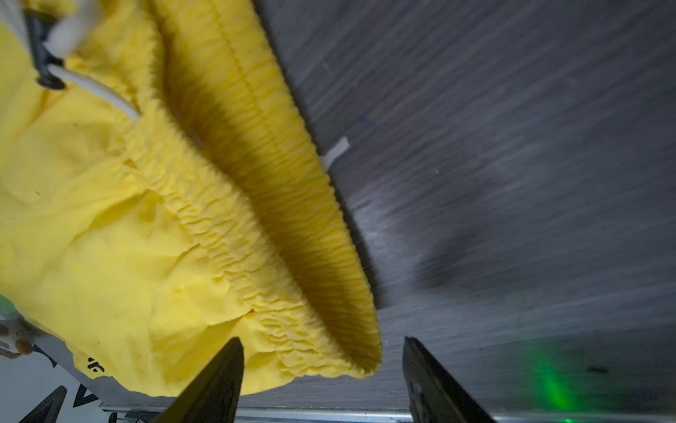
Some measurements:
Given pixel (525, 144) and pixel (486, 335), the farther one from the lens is pixel (486, 335).
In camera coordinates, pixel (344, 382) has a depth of 16.1 cm.
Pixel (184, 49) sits 8.0 cm from the camera.
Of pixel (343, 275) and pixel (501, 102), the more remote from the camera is pixel (343, 275).
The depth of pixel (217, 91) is 8.4 cm.
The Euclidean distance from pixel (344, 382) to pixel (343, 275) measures 10.0 cm.
